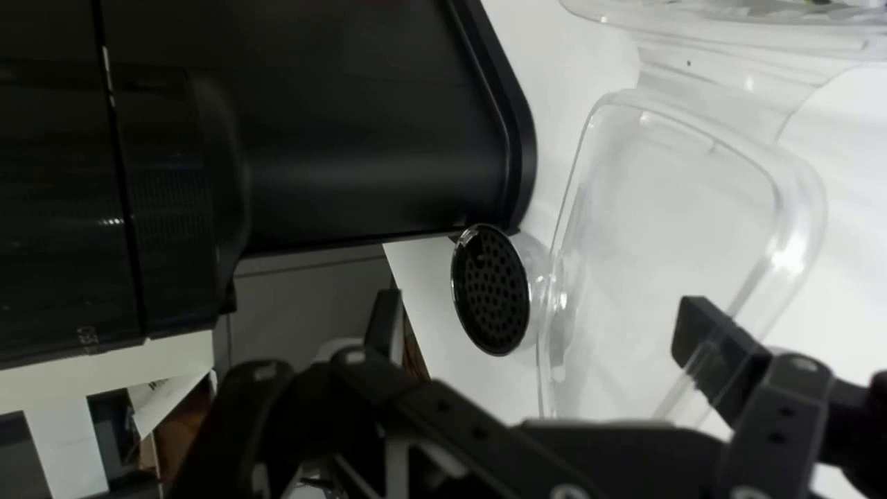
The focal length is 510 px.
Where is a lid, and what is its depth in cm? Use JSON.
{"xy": [691, 220], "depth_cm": 25.1}
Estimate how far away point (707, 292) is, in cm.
24.9
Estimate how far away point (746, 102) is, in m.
0.22
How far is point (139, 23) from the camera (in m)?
0.26
